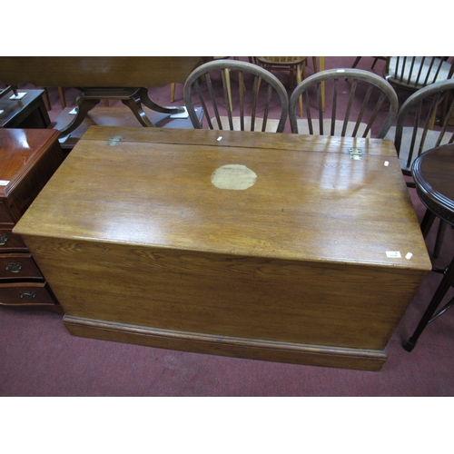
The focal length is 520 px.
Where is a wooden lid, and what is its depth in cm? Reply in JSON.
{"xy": [232, 218], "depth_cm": 136.6}
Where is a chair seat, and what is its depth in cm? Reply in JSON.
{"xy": [328, 128], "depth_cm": 218.2}
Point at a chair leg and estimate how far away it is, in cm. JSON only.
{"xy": [299, 80], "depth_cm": 231.3}
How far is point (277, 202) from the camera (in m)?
1.398
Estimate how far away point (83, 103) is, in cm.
207.4
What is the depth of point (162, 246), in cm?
131.9
